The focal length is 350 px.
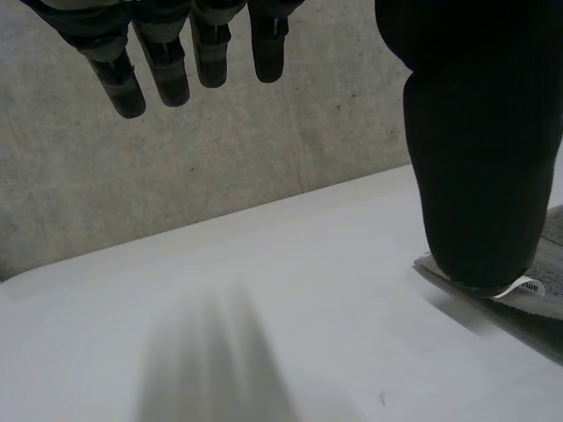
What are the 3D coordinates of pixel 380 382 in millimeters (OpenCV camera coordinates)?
(57, 99, 200)

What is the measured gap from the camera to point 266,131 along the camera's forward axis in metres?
0.666

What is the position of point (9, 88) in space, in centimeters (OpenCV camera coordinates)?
(-43.1, -19.9, 54.1)

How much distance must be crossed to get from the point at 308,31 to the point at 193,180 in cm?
35.4

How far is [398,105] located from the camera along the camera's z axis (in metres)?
0.732

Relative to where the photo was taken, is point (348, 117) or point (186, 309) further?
point (348, 117)

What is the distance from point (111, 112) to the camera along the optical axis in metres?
0.586

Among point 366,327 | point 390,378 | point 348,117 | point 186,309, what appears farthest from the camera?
point 348,117

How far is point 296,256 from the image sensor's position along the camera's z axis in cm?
40.7

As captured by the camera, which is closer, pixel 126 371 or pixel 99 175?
pixel 126 371

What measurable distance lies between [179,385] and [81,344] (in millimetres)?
147

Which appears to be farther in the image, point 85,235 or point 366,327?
point 85,235

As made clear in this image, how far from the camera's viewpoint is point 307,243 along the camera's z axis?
0.438 meters

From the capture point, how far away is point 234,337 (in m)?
0.280

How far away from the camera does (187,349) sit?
0.278 meters

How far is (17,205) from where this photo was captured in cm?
58.0

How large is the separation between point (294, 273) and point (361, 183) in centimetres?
38.3

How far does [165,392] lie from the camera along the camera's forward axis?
23.5cm

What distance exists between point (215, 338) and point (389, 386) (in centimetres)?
14.7

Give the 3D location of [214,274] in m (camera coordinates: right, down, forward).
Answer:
(-0.081, 0.073, 0.413)

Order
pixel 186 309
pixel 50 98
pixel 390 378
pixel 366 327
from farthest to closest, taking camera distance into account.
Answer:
1. pixel 50 98
2. pixel 186 309
3. pixel 366 327
4. pixel 390 378

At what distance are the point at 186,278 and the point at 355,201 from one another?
300 mm

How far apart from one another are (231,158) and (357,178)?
0.888 feet
